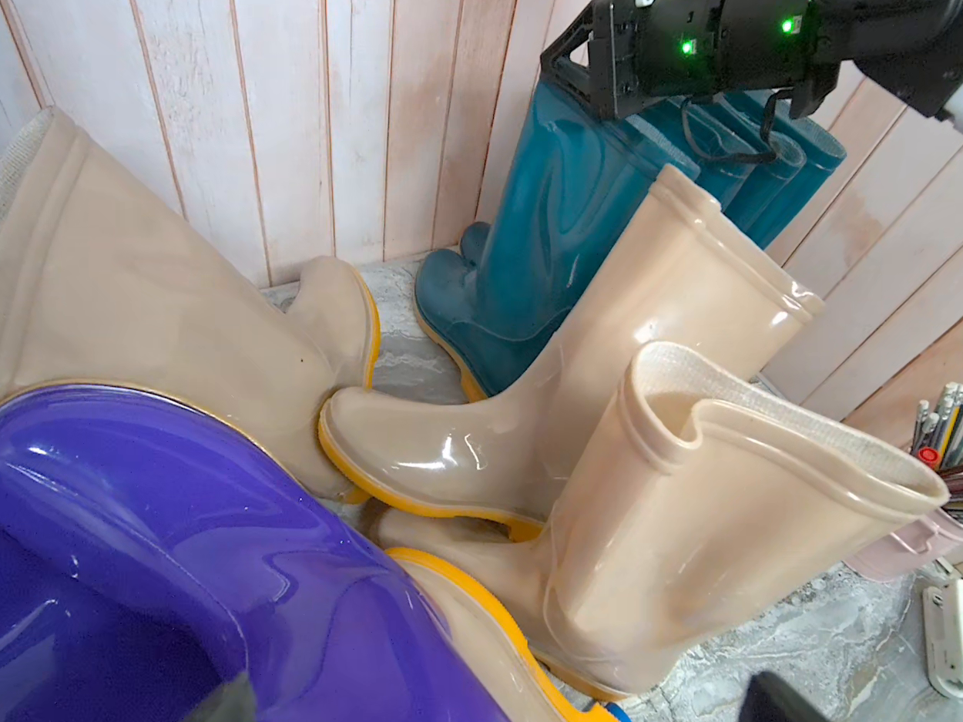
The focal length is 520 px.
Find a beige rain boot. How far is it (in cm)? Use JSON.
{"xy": [482, 459], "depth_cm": 36.9}
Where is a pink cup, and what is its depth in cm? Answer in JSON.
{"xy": [924, 539], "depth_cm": 46.7}
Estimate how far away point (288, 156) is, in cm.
50.1
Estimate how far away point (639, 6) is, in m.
0.314
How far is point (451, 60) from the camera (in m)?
0.526
